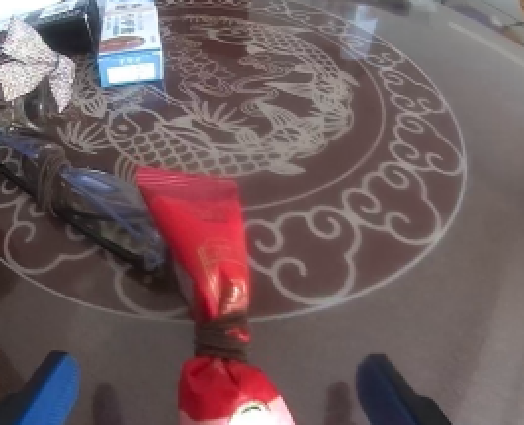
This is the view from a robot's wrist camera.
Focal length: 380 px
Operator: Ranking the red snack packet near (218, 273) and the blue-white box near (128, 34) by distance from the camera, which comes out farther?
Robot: The blue-white box.
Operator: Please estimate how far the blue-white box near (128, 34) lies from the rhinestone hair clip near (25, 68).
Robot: About 85 millimeters.
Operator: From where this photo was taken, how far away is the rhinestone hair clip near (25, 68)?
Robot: About 153 millimeters.
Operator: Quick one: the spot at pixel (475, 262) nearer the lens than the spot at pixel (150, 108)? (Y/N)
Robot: Y.
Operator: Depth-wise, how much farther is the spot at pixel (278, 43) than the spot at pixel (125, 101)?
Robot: About 52 millimeters.
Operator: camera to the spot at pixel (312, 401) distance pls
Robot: About 116 millimeters.
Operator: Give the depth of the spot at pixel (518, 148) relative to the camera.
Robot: About 216 millimeters.
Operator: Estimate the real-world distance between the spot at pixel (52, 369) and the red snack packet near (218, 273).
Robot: About 58 millimeters.
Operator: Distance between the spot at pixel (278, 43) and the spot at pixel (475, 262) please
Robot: About 200 millimeters.
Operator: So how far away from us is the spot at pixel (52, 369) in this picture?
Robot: About 84 millimeters.
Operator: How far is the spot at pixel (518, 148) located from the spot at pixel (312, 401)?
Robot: About 221 millimeters.
